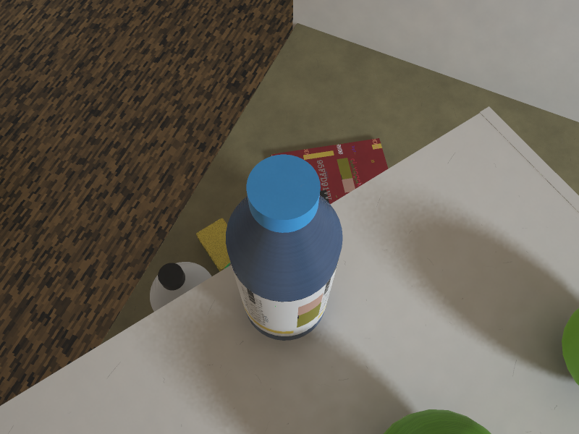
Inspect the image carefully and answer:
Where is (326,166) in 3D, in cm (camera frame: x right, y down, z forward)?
(7.4, -10.0, 101.1)

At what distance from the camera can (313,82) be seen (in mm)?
1119

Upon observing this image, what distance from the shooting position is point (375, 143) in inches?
40.71

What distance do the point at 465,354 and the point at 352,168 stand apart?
68.9 centimetres

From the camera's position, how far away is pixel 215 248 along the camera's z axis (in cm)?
92.3

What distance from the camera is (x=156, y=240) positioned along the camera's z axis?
66.77 inches

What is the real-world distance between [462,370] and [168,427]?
19.8cm

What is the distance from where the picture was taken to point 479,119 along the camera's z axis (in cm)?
42.7

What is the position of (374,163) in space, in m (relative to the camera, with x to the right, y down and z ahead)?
(0.170, -0.106, 1.014)

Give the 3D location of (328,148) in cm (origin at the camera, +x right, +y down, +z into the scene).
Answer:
(7.8, -13.8, 102.9)

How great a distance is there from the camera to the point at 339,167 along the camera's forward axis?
101.1 cm

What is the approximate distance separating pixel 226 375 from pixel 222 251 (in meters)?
0.587

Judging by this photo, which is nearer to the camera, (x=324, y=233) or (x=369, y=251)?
(x=324, y=233)

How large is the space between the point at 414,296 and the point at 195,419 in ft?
0.562

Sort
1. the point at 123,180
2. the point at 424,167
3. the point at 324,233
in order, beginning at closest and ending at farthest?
1. the point at 324,233
2. the point at 424,167
3. the point at 123,180

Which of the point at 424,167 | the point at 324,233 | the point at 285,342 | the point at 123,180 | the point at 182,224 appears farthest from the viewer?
the point at 123,180

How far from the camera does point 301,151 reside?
3.365 ft

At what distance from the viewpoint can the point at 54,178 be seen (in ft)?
5.878

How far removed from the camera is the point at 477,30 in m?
0.994

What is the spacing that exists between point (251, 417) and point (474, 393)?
148 mm

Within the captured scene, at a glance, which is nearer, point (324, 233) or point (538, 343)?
point (324, 233)

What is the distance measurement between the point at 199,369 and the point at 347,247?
13.6 cm

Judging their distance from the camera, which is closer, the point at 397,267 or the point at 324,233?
the point at 324,233
